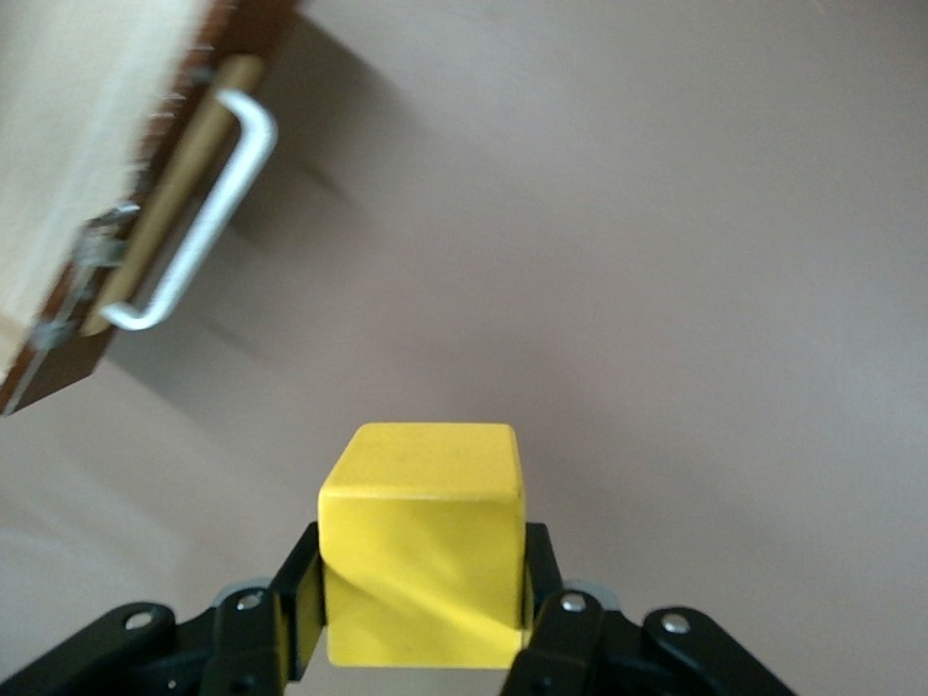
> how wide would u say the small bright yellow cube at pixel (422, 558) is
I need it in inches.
About 1.9 in.
